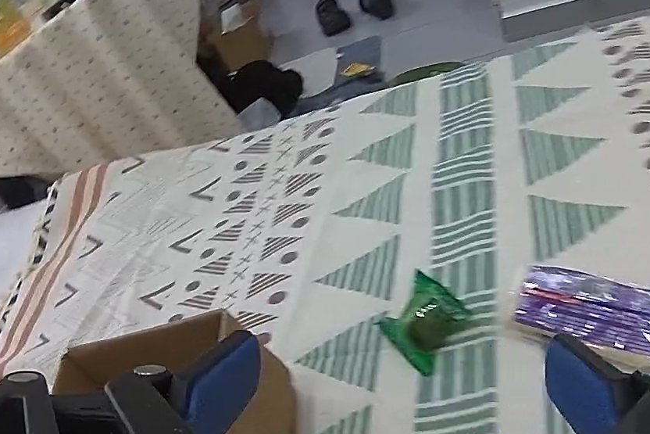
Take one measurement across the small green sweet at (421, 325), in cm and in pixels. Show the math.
Physical span ≈ 5.2 cm
Opposite edges: (400, 352), (449, 291)
Span in the image = sqrt((449 - 400)^2 + (352 - 291)^2) = 78 px
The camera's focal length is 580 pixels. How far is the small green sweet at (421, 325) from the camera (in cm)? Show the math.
Distance = focal length * physical span / span in the image = 580 * 5.2 / 78 = 38.7 cm
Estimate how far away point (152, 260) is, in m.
0.628
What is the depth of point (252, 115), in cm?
141.2
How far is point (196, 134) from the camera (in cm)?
105.4
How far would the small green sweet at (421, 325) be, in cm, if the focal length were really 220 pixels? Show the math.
Distance = focal length * physical span / span in the image = 220 * 5.2 / 78 = 14.7 cm
